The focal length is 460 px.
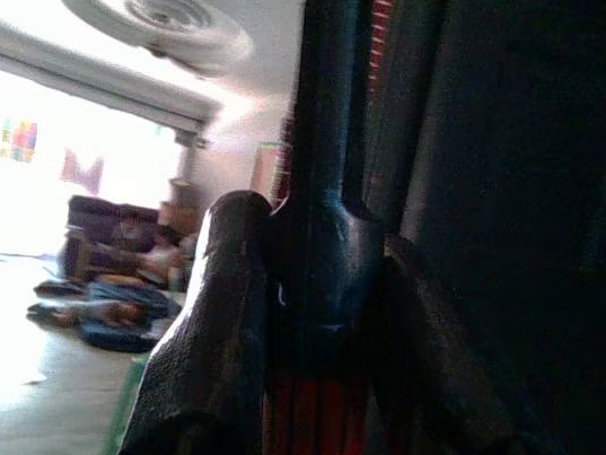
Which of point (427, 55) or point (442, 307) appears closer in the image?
point (442, 307)

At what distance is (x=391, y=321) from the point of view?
0.244 ft

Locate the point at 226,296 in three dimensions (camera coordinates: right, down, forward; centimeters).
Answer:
(-1.1, 1.0, 6.7)

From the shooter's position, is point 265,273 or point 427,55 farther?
point 427,55

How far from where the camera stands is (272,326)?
79 mm

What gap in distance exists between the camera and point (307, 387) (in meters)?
0.08

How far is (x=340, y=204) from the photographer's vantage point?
0.07 metres

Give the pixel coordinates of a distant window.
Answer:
(54, 155)

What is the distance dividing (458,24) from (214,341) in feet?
3.10

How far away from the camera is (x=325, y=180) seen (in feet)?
0.24

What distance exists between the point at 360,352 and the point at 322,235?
0.02 m

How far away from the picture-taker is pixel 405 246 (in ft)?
0.28

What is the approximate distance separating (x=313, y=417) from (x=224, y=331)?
31 millimetres

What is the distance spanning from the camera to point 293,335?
0.253 ft

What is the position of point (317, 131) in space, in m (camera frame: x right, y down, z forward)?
(0.002, -0.015, 0.075)

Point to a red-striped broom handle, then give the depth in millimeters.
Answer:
(315,436), 83 millimeters

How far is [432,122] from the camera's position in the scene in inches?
33.51
